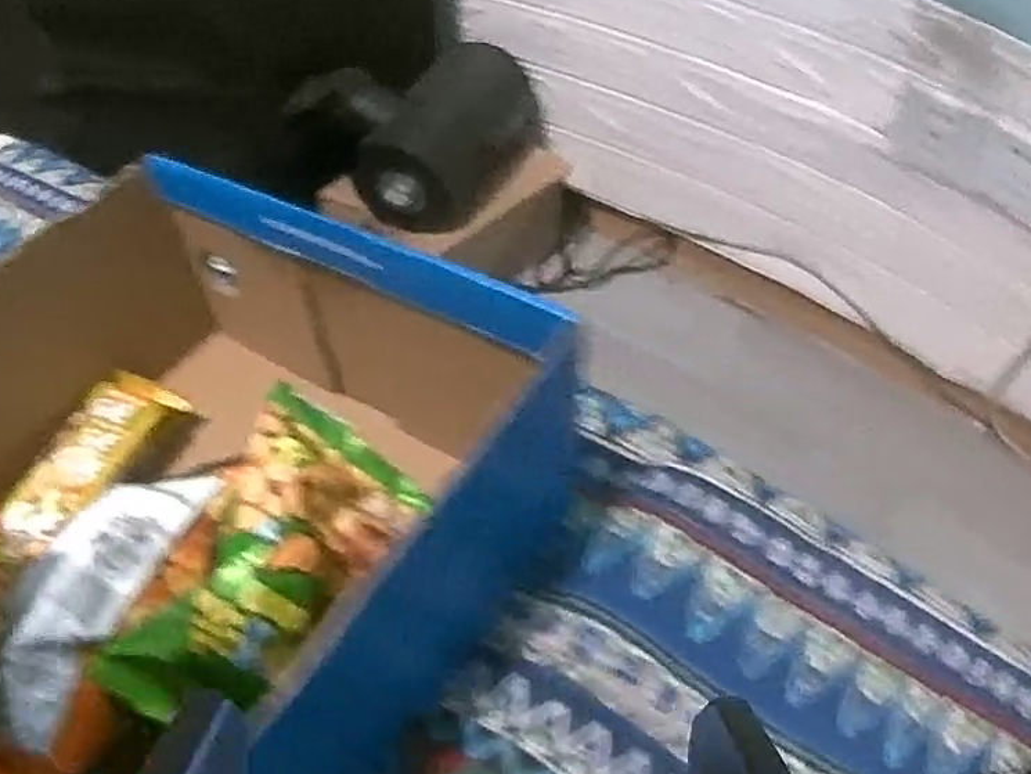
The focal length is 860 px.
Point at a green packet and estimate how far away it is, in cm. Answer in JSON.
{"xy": [310, 511], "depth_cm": 29.6}
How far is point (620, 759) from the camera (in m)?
0.290
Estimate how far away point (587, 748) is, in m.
0.290
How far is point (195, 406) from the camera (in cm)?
40.7
